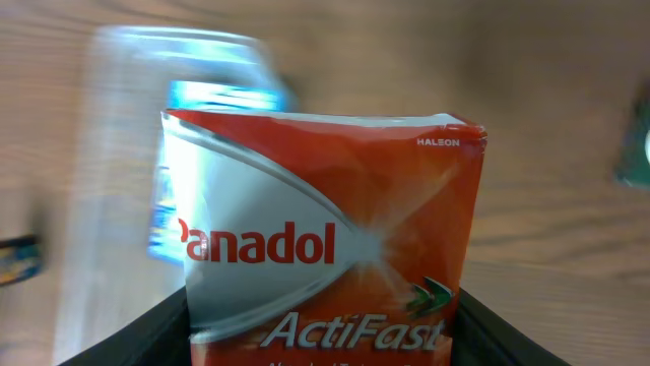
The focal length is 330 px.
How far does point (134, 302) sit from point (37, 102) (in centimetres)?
27.3

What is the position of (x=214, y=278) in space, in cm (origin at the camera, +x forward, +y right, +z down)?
(7.1, -2.3, 2.1)

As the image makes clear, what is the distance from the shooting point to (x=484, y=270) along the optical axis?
0.889ft

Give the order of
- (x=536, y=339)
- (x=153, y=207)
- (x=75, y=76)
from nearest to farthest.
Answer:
(x=536, y=339) → (x=153, y=207) → (x=75, y=76)

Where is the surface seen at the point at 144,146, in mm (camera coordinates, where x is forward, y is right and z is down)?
(359, -194, -38)

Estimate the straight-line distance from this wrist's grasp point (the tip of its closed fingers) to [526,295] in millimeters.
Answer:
242

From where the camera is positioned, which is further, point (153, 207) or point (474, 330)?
point (153, 207)

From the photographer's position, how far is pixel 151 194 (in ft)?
1.17

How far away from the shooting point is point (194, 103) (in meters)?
0.30

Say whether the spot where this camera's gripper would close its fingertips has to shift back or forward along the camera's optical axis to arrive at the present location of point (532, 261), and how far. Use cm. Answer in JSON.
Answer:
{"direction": "forward", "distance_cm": 16.7}

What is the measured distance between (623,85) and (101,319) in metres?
0.55

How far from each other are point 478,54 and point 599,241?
0.17 meters

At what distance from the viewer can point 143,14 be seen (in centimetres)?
35.5

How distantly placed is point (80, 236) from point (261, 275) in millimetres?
419

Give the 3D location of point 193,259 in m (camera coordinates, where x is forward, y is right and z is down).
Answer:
(0.071, -0.028, 0.017)

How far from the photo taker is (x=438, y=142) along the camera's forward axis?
69mm

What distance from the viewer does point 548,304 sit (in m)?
0.26

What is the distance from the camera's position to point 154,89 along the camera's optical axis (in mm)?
354

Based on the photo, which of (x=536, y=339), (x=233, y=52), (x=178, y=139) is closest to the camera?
(x=178, y=139)

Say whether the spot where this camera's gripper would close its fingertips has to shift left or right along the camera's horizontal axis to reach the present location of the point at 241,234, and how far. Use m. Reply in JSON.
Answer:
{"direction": "left", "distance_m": 0.017}

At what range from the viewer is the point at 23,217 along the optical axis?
0.41 metres

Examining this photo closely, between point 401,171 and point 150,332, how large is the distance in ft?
0.19

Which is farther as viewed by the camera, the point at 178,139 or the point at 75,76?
the point at 75,76

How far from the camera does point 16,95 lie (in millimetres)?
408

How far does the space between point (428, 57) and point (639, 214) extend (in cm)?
19.8

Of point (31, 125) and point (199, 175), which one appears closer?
point (199, 175)

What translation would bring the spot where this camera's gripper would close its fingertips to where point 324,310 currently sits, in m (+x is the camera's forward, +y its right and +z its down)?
(-0.022, 0.001, -0.006)
